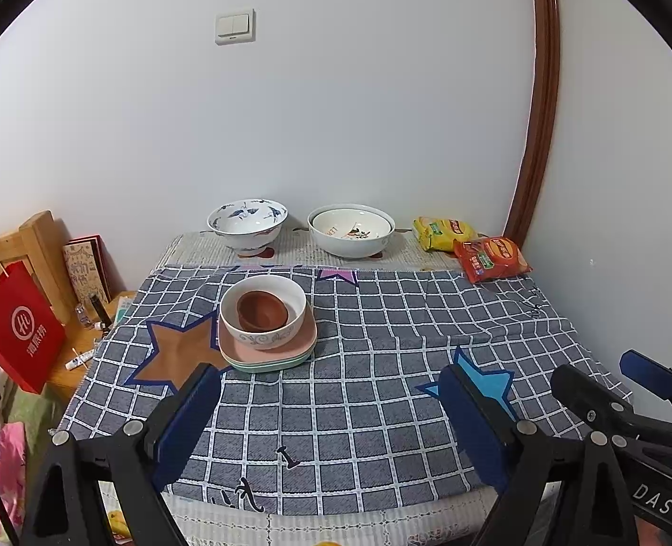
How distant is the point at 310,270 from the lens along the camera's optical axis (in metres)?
0.566

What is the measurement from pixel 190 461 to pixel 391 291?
44.3cm

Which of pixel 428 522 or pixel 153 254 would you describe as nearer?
pixel 428 522

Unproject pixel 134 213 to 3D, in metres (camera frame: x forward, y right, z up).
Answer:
(0.658, -0.555, 0.173)

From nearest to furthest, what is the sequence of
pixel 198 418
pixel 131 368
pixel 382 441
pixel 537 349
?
pixel 198 418 < pixel 382 441 < pixel 131 368 < pixel 537 349

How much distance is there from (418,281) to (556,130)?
620 millimetres

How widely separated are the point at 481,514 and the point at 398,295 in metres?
0.405

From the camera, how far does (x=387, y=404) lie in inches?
13.92

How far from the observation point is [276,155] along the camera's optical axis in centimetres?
64.7

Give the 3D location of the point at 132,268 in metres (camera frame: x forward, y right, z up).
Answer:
(0.749, -0.630, 0.021)

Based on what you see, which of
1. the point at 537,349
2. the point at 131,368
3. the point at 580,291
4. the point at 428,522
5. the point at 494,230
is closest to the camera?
the point at 428,522

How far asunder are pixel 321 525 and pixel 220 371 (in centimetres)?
25.0

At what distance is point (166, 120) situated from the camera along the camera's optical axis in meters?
0.545

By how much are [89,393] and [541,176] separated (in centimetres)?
113.7

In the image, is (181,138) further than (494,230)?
No

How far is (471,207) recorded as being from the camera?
782 millimetres

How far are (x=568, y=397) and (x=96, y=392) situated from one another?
51.5 centimetres

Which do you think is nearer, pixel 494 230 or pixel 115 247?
pixel 115 247

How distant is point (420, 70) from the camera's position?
0.556 metres

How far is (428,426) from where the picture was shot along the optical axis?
324 millimetres

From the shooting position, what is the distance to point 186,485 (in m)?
0.233

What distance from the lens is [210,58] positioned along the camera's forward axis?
0.481m

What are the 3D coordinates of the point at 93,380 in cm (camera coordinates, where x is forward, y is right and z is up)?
(30.5, -36.7, -15.7)
